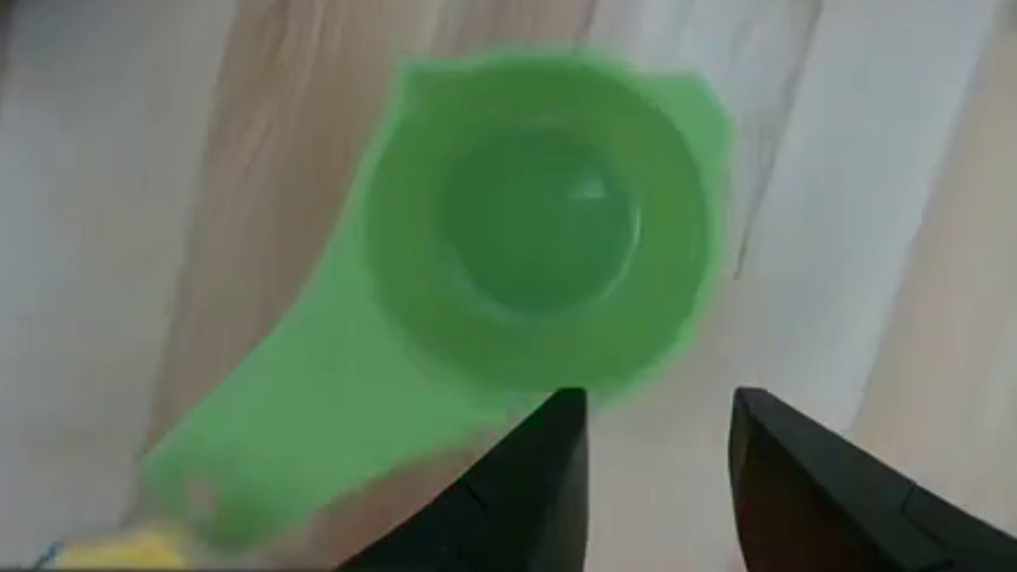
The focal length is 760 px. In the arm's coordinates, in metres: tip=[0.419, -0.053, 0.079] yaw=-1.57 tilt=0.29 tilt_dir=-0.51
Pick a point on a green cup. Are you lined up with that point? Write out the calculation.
Green cup: at (516, 276)
Where the gripper would land: (592, 335)
Offset right in the image: about -0.018 m
Offset up in the image: about 0.015 m
Image right, in the arm's axes = (cos(yaw), sin(yaw)) = (cos(-1.57), sin(-1.57)) = (0.001, -1.000)
Image up, in the arm's axes = (-sin(yaw), cos(yaw)) = (1.000, 0.001)
Move = offset right * image right + offset up * image up = -0.018 * (0.001, -1.000) + 0.015 * (1.000, 0.001) = (0.015, 0.018) m
New position = tip + move = (0.419, -0.053) + (0.015, 0.018) = (0.434, -0.035) m
Length of the move = sqrt(0.015^2 + 0.018^2) = 0.023 m
Lined up (within 0.02 m)? 0.023 >= 0.02, so no
